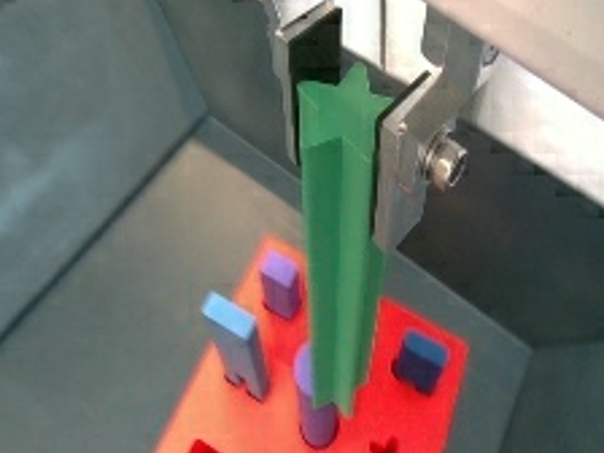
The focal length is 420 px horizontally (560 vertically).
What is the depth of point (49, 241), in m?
0.491
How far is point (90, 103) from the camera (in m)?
0.520
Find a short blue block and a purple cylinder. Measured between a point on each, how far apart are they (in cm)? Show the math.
Short blue block: at (421, 359), depth ≈ 36.3 cm
Purple cylinder: at (319, 424), depth ≈ 33.4 cm
Offset across the image ≈ 9.4 cm
Depth offset = 36.3 - 33.4 = 2.9 cm
Distance = √(offset across the image² + depth offset²) = √(9.4² + 2.9²) = 9.8 cm
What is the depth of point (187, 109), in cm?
59.1
